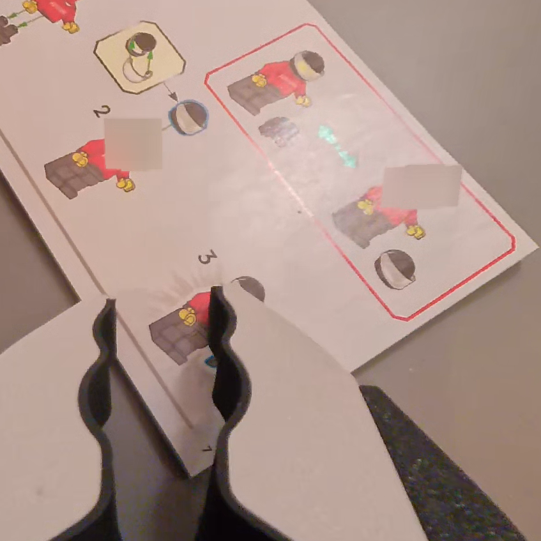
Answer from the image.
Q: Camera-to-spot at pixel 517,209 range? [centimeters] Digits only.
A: 19.1
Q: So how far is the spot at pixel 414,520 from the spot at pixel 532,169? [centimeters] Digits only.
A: 15.7
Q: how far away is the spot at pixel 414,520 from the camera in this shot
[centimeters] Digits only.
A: 7.1
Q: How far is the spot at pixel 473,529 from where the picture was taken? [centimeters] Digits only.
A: 7.2
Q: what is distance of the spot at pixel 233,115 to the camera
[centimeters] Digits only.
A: 18.2
